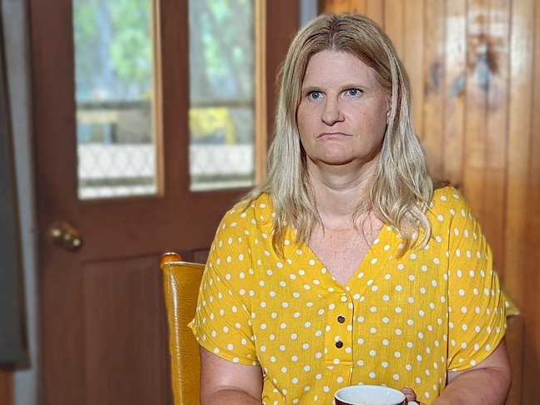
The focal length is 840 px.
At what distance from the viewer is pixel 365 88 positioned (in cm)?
134

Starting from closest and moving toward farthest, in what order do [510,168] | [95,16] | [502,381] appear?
[502,381]
[510,168]
[95,16]

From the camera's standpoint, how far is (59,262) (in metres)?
2.34

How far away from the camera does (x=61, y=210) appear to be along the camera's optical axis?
233 centimetres

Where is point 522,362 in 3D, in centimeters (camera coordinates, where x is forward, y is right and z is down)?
(196, 59, 37)

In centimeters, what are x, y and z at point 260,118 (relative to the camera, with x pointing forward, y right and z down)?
(269, -3, -27)

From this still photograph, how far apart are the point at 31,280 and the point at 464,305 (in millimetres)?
1375

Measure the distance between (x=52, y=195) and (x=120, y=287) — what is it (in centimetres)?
33

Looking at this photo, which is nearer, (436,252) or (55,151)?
(436,252)

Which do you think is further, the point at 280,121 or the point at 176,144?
the point at 176,144

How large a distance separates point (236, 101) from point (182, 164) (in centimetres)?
37

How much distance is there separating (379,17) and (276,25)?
0.32 meters

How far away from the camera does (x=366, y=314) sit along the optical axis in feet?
4.41

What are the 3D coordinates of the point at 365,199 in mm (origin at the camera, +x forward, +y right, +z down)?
(1415, 161, -4)

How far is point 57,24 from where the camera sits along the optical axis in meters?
2.26

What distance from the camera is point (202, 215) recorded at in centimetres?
253

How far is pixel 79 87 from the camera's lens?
2525 mm

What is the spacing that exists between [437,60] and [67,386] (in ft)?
4.58

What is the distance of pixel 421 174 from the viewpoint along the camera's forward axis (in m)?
1.43

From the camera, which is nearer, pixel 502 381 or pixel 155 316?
pixel 502 381

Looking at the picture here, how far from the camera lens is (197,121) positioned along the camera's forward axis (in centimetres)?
271

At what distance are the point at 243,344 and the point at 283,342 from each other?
0.07m

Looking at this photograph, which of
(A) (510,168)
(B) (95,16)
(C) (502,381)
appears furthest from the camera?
(B) (95,16)
